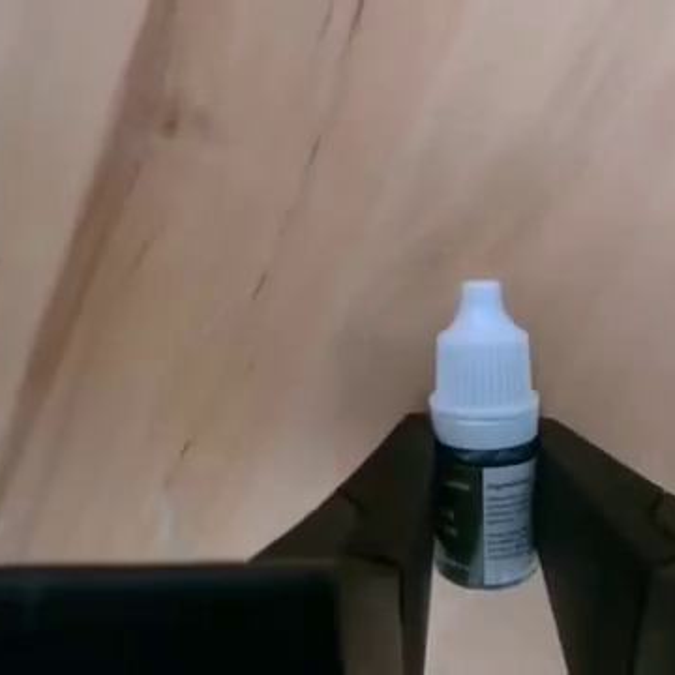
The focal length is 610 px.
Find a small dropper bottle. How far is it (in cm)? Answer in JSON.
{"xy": [484, 402], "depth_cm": 9.1}
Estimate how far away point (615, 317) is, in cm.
10.6
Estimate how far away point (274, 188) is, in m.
0.102
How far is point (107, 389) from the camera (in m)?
0.109
